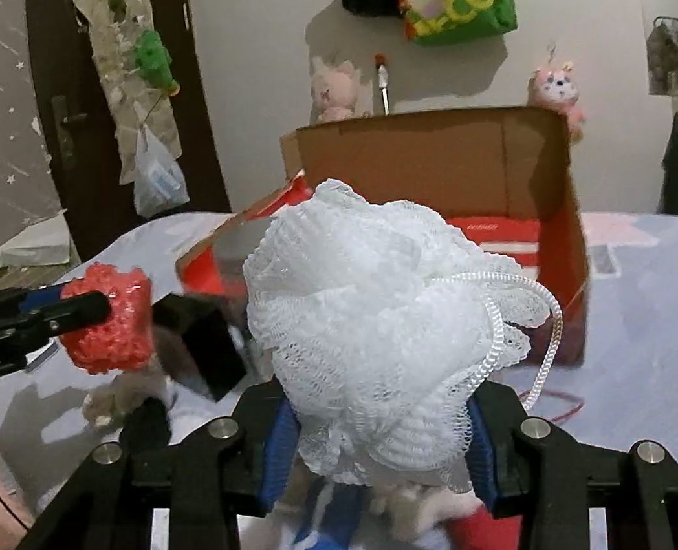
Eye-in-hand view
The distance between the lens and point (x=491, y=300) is 9.6 centimeters.
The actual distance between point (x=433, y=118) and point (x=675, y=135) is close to 107.4 centimeters.
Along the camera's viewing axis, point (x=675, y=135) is 87.7 centimeters out.
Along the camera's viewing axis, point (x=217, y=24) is 141.7 centimeters out.
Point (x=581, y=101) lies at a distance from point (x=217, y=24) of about 146.7 centimeters.
